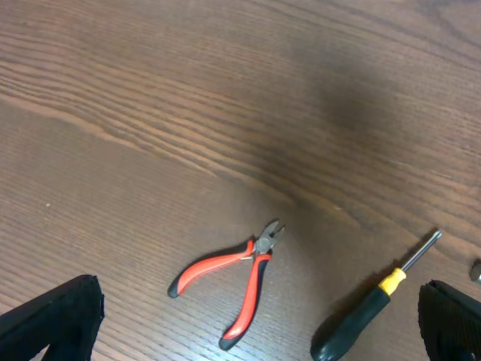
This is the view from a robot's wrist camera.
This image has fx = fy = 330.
From the camera's view, to catch the pliers seen at (254, 250) before it topples sideways into the screwdriver seen at (336, 345), put the support on its left or right side?
Right.

Wiping the photo from its right edge toward its left edge, which gets reached sooner, the screwdriver seen at (336, 345) or the pliers seen at (254, 250)?
The screwdriver.

